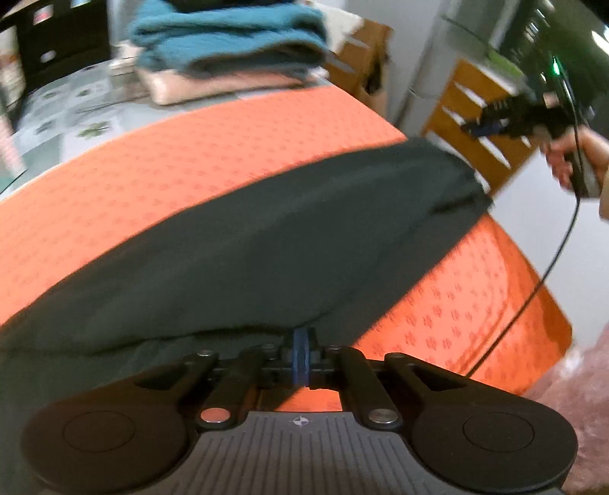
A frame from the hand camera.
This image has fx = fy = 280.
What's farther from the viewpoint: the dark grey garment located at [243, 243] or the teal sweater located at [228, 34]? the teal sweater
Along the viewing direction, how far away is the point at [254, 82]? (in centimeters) roughly 40.1 centimeters
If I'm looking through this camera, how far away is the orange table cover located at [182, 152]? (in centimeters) roughly 30.6 centimeters
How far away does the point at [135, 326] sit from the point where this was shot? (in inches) roughly 7.2 inches
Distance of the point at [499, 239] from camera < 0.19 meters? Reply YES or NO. NO
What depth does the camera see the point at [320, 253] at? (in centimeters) roughly 25.2 centimeters
